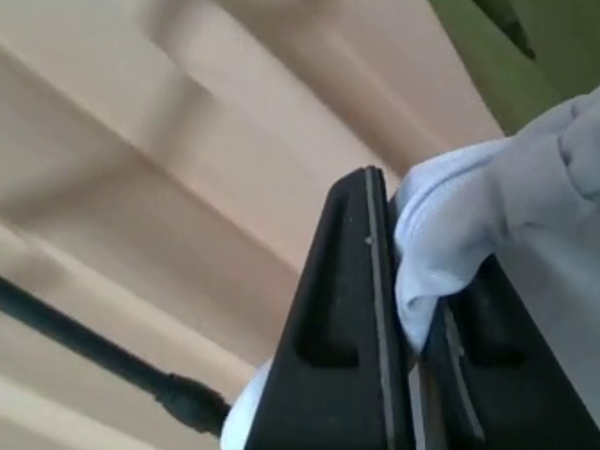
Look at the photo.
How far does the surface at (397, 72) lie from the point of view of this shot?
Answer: Close to 22.8 in.
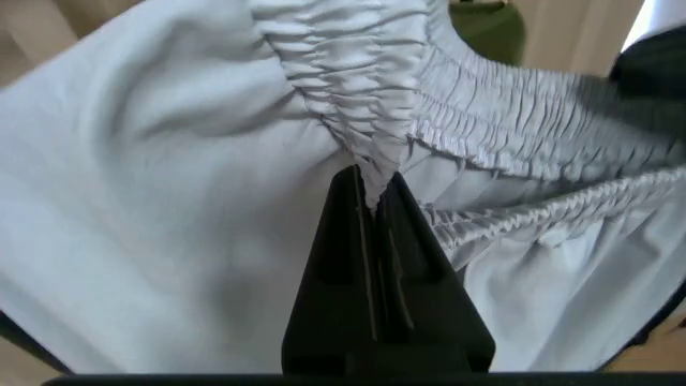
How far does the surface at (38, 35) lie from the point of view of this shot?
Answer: Close to 15.4 in.
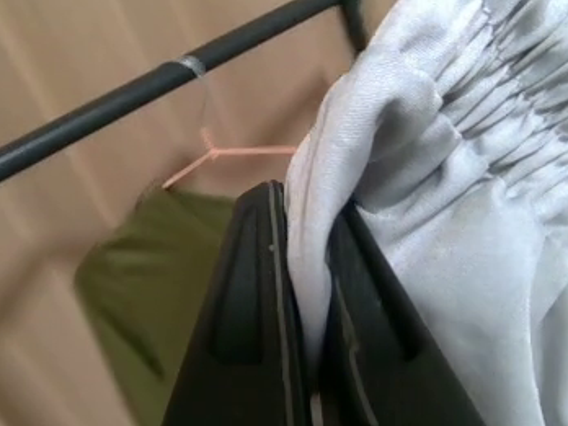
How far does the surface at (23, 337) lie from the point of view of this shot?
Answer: Close to 23.7 in.
